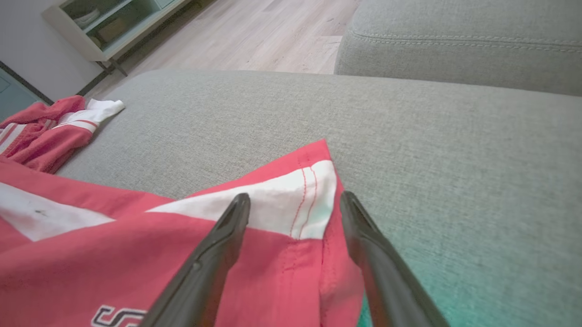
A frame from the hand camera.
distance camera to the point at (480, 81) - 26 cm
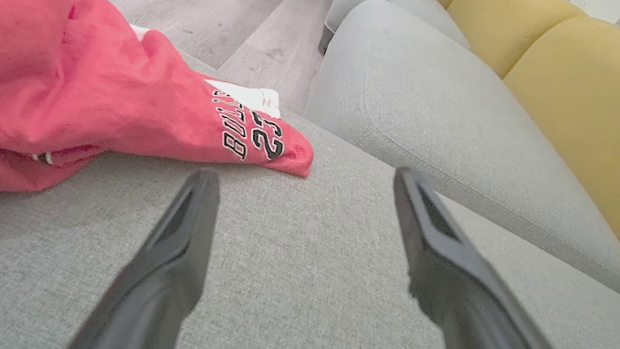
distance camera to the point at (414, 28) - 125 cm
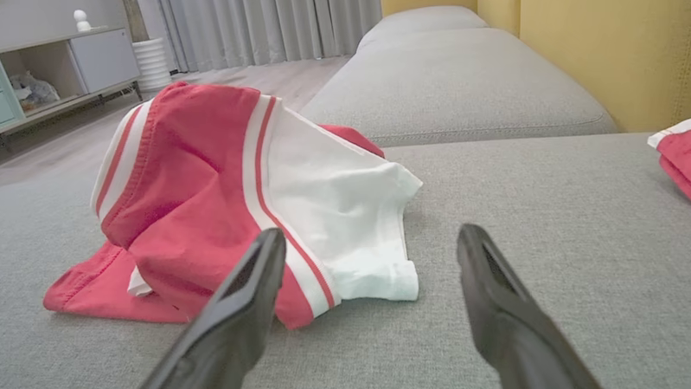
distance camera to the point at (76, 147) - 218 cm
